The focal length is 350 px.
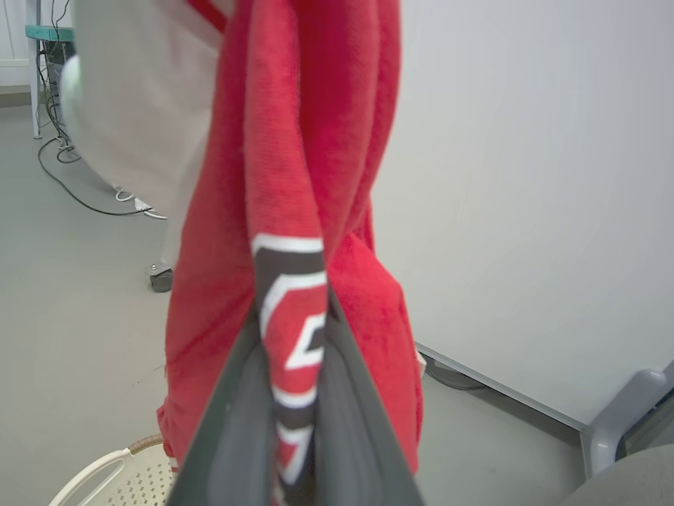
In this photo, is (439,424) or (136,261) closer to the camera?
(439,424)

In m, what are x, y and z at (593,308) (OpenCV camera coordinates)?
(0.402, 0.088, 0.577)

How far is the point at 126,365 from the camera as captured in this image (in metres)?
0.632

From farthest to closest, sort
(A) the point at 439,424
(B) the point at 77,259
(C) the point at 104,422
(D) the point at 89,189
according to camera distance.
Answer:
(D) the point at 89,189 → (B) the point at 77,259 → (A) the point at 439,424 → (C) the point at 104,422

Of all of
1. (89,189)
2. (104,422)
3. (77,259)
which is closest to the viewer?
(104,422)

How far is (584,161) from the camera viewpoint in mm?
507

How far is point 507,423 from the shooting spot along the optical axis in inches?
28.40

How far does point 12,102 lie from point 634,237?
2.865 meters

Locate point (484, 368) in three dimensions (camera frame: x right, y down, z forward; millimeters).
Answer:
(286, 226, 704)

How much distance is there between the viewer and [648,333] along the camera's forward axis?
55.5 cm

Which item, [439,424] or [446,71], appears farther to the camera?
[439,424]

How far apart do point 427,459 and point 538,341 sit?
284mm

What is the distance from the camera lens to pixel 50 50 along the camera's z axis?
128.2 centimetres

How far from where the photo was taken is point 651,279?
0.526m

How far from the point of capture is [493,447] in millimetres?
668

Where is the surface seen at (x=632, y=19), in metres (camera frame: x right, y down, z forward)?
(0.355, -0.281, 0.427)

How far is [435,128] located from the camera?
1.883 feet

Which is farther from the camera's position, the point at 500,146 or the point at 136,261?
the point at 136,261

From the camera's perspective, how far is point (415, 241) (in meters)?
0.664

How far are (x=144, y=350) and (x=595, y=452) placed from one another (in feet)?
2.804

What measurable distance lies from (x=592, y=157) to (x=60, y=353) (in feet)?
3.169

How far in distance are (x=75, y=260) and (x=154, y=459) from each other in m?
0.704

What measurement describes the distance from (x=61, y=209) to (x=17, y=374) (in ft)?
2.266
